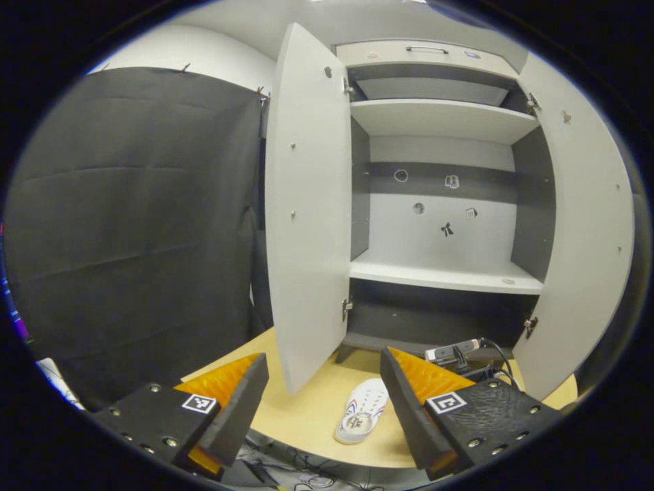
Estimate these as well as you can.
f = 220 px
Measure how much further back the open shoe cabinet near x=432, y=204 is relative to the surface at x=464, y=321.

Just about 124 millimeters.

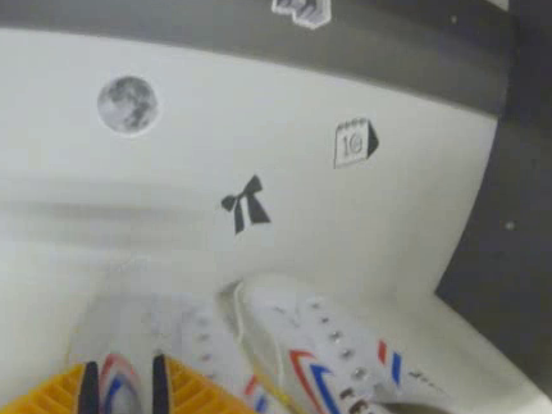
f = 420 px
Measure how much further back the surface at x=420, y=189 is relative to the surface at x=227, y=168.

Just about 69 millimeters.

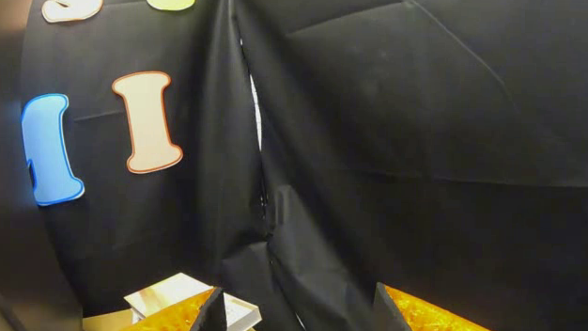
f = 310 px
Measure how much further back the surface at x=314, y=155 is relative to the white box near x=235, y=316.

Just about 249 millimeters.

